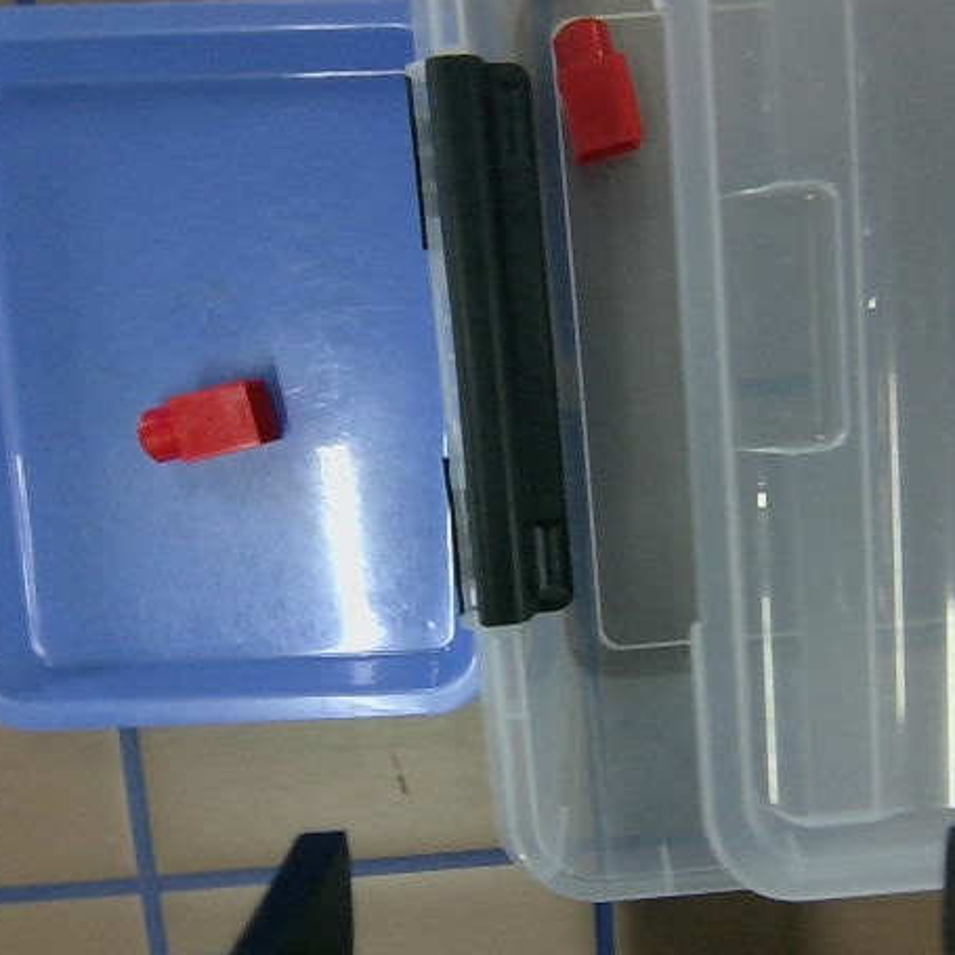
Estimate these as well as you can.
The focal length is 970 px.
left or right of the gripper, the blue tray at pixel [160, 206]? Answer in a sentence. To grasp the blue tray, the jaws have to slide left.
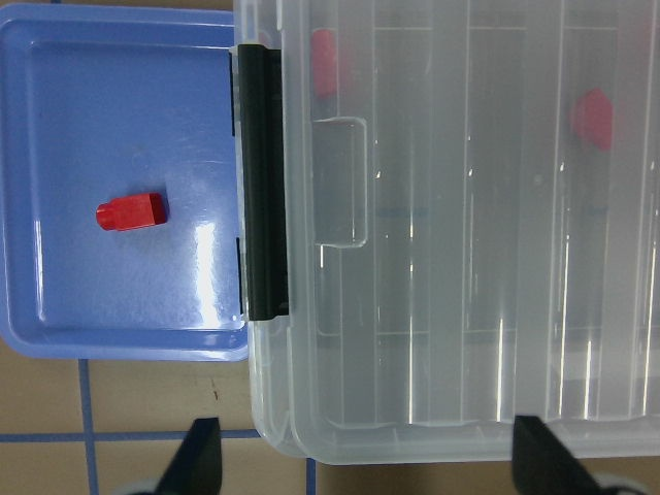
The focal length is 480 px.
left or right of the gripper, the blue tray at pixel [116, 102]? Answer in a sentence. To grasp the blue tray, the jaws have to slide left.
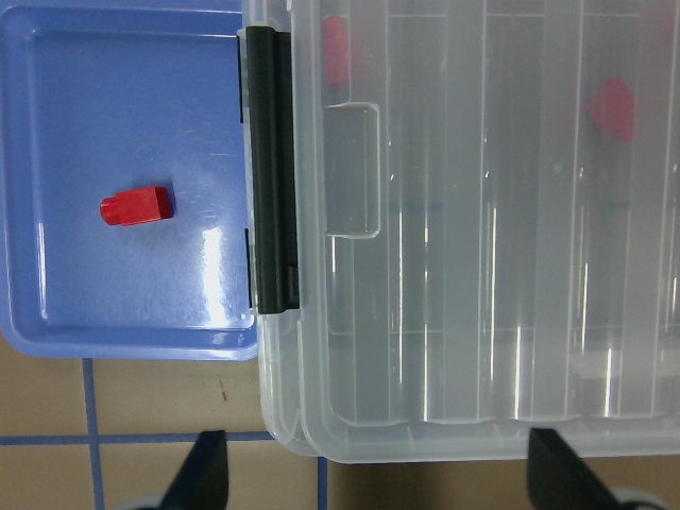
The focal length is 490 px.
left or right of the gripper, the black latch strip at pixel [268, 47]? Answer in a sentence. To grasp the black latch strip, the jaws have to slide left.
